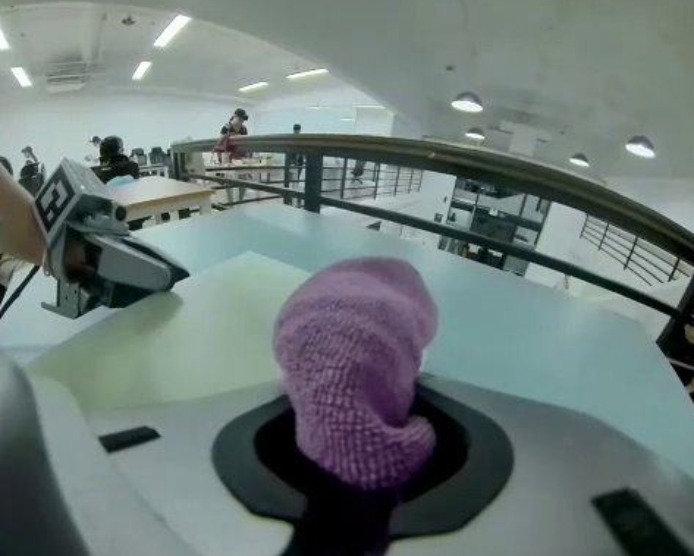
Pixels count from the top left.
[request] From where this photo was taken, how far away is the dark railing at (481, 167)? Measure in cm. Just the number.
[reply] 47.0
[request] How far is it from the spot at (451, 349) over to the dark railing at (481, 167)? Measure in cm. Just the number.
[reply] 48.9
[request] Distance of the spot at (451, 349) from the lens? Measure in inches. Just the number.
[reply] 9.5
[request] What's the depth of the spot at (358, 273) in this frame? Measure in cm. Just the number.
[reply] 9.1
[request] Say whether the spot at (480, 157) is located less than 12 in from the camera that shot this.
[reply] no
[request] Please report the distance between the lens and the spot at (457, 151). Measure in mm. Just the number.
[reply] 489
